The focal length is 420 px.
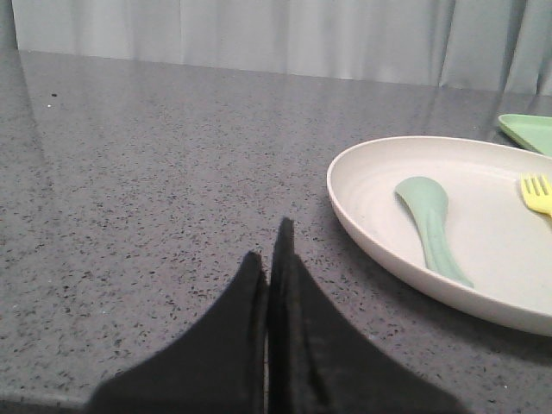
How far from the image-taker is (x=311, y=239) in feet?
0.90

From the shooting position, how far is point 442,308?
22.3 centimetres

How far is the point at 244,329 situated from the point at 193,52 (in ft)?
2.37

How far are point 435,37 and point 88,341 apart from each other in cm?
69.3

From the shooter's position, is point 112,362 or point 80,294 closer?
point 112,362

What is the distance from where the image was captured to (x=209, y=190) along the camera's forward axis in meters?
0.33

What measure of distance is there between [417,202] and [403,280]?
9.5cm

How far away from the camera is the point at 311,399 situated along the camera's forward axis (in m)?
0.07

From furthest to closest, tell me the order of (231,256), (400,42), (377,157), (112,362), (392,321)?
(400,42)
(377,157)
(231,256)
(392,321)
(112,362)

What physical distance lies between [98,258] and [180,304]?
6.3 centimetres

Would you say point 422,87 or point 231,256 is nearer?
point 231,256

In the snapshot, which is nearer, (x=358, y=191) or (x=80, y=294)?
(x=80, y=294)

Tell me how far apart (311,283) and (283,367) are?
0.069ft

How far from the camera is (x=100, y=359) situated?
0.595 feet

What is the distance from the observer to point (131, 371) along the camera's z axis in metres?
0.06

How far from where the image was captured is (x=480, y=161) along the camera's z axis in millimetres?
375

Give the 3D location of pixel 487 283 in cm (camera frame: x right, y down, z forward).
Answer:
(12.1, 5.5, 24.4)

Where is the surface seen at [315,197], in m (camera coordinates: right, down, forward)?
(0.030, 0.008, 0.326)

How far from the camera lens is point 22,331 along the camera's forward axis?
0.19 m

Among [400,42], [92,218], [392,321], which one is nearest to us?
[392,321]

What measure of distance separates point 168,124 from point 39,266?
252mm

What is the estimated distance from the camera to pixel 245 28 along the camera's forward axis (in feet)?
2.35

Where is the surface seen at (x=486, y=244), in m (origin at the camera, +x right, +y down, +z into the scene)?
(0.139, 0.037, 0.281)
